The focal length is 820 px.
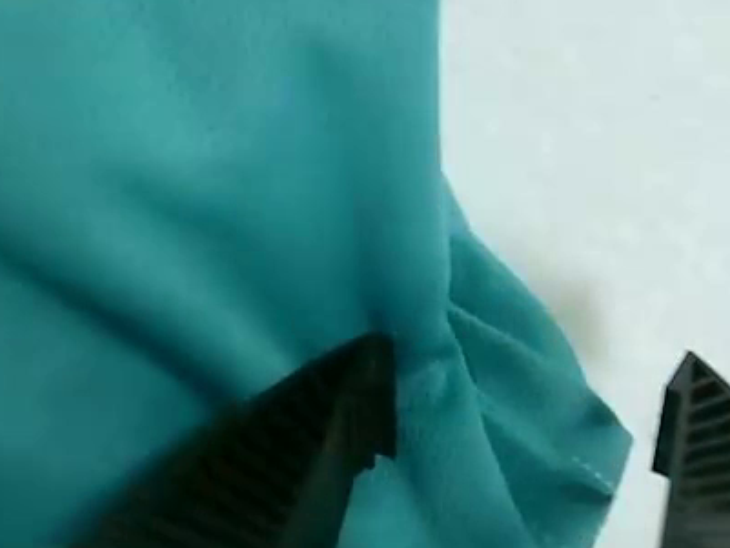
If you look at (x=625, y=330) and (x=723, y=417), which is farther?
(x=625, y=330)

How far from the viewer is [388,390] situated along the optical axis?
5.05 inches

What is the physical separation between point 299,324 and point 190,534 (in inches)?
1.82

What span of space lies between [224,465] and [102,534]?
16 millimetres

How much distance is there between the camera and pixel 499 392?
14.1 centimetres

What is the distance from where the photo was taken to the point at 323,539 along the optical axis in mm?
110

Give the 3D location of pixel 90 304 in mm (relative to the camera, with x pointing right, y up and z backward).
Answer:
(-40, -4, -125)

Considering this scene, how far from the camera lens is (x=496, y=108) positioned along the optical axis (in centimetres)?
14.5

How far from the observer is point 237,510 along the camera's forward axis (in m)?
0.097

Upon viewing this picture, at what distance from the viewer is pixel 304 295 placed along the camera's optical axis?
0.435 feet

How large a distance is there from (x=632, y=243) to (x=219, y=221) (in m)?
0.077

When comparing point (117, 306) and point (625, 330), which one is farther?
point (625, 330)

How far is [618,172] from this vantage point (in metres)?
0.150

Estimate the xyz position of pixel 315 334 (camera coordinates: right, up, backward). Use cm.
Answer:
(-0.8, -1.0, -13.5)

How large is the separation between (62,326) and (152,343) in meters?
0.013

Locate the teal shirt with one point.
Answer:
[139,215]

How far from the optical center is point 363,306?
0.441ft

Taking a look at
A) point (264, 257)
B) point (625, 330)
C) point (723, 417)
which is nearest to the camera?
point (723, 417)
